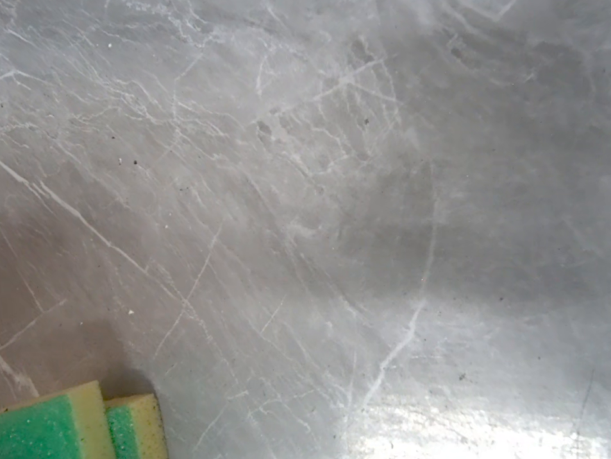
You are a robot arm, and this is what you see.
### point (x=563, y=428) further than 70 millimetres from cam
yes

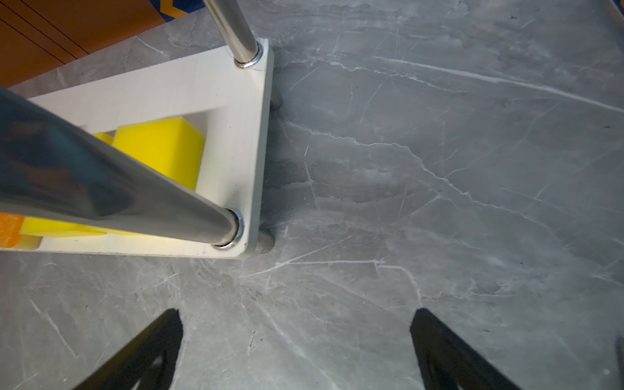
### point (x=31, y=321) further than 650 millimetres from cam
no

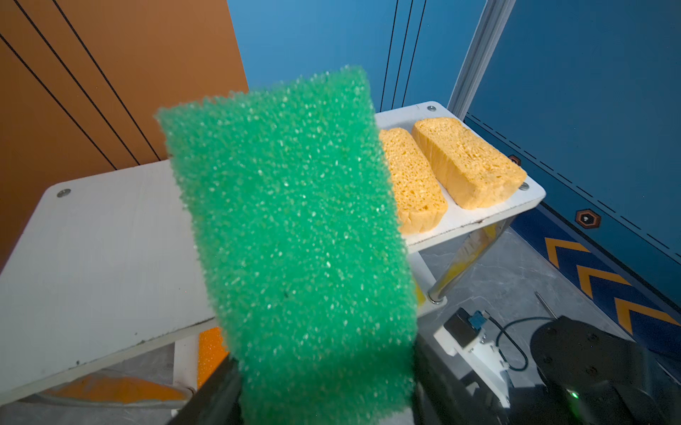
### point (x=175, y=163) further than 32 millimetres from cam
yes

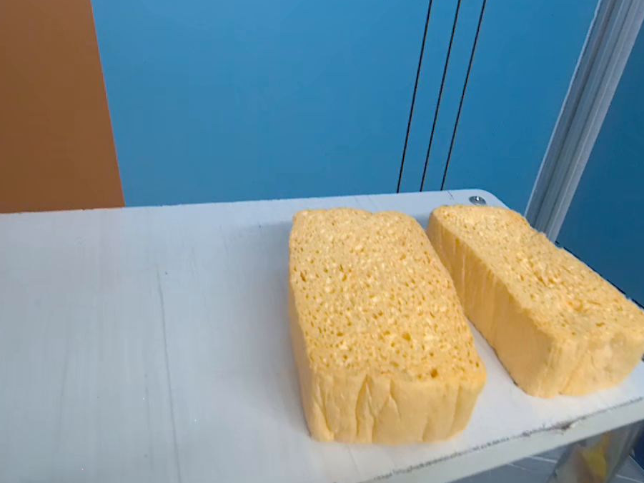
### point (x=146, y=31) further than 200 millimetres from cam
yes

